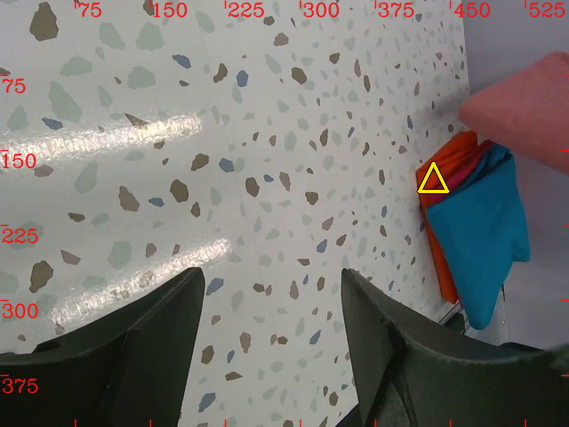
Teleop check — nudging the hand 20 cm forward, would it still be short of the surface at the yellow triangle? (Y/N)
Y
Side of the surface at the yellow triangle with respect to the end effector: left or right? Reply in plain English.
From the hand's current position, the surface at the yellow triangle is to the right.
